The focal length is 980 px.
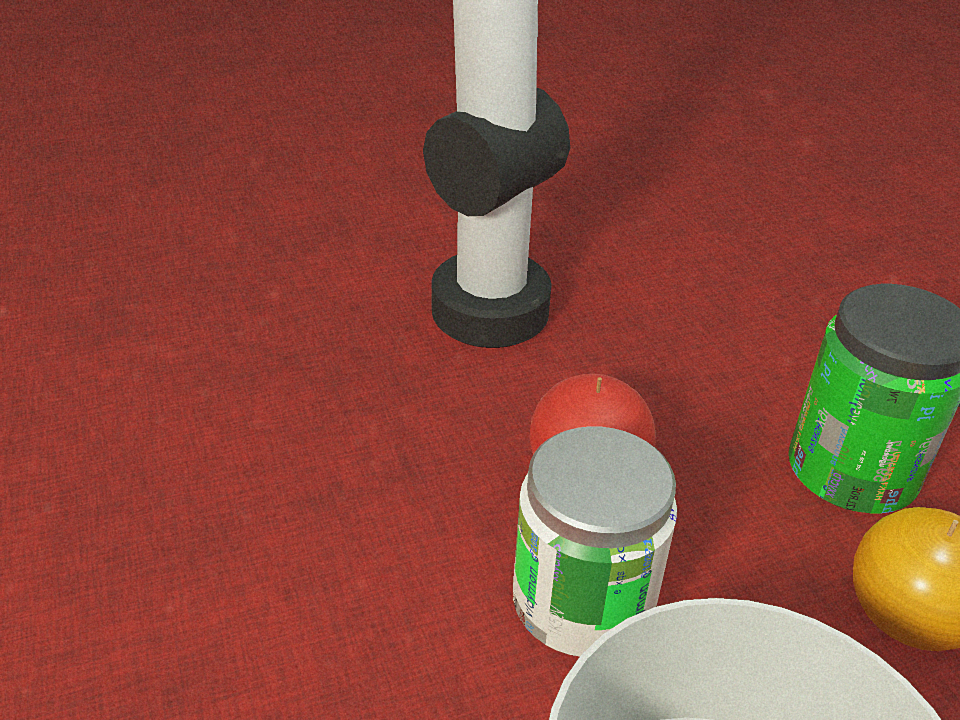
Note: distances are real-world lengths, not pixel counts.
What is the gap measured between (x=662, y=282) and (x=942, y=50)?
2.236 ft

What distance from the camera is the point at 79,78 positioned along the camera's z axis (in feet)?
3.61

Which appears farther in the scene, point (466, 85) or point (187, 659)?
point (466, 85)

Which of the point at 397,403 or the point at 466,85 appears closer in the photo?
the point at 466,85

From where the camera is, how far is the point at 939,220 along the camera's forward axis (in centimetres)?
91.0

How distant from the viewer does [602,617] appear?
0.51 metres

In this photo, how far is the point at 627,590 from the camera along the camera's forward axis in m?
0.50

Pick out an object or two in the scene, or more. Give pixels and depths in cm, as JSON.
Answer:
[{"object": "jar", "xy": [879, 398], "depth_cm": 56.3}]

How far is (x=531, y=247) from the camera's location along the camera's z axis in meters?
0.85

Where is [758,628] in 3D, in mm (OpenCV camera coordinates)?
(129, 125, 456)

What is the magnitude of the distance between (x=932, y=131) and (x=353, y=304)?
0.68 meters

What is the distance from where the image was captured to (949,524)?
0.52m

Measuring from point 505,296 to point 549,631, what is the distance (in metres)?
0.28

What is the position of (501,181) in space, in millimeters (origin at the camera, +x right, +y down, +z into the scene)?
(14, -117, 646)

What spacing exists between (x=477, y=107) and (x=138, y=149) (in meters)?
0.47

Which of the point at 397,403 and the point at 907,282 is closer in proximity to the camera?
the point at 397,403

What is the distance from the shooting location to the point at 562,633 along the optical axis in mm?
521

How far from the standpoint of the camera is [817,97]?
111.5cm
